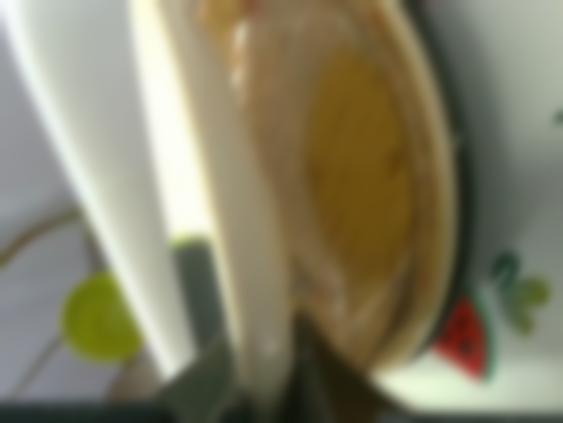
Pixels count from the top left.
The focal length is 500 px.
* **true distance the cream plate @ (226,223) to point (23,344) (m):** 0.92
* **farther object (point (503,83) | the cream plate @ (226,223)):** point (503,83)
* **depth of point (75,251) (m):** 0.69
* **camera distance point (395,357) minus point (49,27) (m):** -0.09
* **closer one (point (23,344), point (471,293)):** point (471,293)
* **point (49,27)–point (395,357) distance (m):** 0.20
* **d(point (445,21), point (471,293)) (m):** 0.08
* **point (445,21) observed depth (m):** 0.13
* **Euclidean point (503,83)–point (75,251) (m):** 0.67
